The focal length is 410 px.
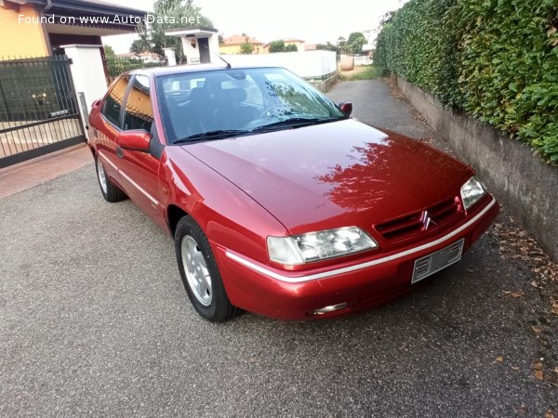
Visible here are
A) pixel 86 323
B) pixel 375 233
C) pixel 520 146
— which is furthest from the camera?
pixel 520 146

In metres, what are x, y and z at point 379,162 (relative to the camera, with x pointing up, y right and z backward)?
(0.30, 0.64, -2.61)

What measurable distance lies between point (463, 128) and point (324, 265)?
465 centimetres

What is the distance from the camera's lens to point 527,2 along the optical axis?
10.3 ft

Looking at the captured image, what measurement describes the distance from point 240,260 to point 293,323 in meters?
0.73

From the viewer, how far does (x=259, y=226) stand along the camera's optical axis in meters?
2.05

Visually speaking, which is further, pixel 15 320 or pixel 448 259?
pixel 15 320

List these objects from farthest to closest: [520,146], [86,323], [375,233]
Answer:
[520,146], [86,323], [375,233]

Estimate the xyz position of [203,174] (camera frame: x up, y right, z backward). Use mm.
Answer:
(213, -463, -2500)

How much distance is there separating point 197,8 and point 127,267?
27.1 m

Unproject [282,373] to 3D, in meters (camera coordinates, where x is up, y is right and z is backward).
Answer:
(-0.90, 0.02, -2.24)

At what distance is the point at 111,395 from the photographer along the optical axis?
85.7 inches

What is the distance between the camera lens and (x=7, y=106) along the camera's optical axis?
26.6 ft

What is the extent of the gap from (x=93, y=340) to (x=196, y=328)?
0.66 meters

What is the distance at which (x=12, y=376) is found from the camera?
7.80ft

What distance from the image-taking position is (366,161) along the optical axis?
2625 millimetres

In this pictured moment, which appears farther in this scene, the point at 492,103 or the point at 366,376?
the point at 492,103

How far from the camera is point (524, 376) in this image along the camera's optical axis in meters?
2.10

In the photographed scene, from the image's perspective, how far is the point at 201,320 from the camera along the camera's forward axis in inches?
107

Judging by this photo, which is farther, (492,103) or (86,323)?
(492,103)

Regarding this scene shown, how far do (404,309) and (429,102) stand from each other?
7.23m

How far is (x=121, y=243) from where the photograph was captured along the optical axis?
402 centimetres

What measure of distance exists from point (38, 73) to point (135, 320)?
7.75m
